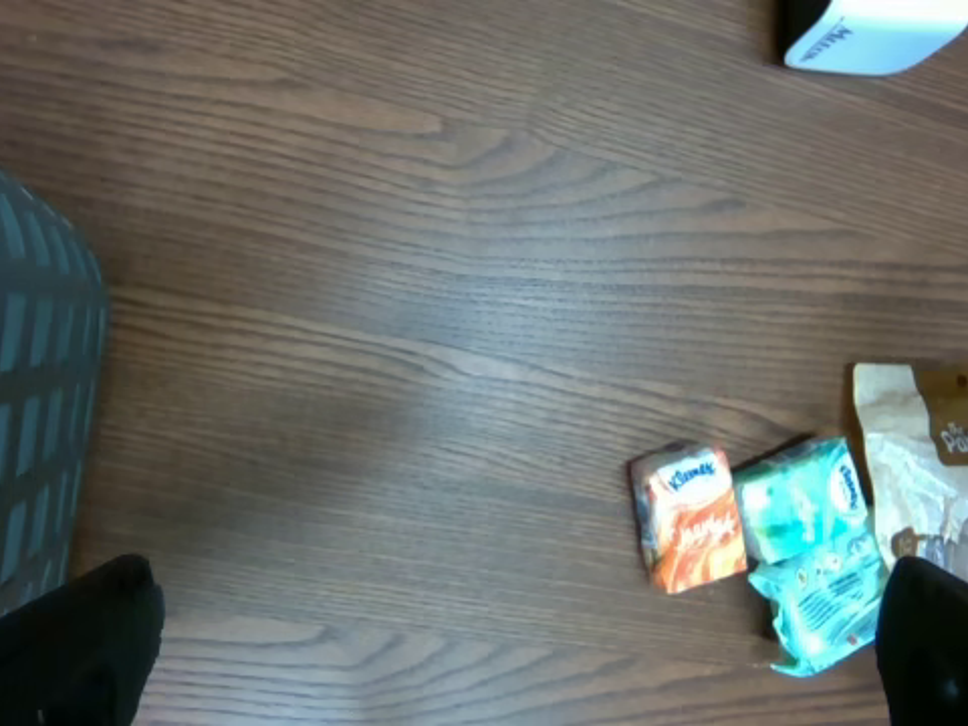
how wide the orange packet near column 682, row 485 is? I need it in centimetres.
5.5 centimetres.
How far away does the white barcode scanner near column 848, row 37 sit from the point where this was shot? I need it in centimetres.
36.6 centimetres.
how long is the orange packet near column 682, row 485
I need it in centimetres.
7.8 centimetres.
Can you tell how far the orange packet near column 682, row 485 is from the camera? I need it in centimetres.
36.1 centimetres.
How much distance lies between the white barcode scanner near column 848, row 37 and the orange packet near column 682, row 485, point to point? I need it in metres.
0.269 metres.
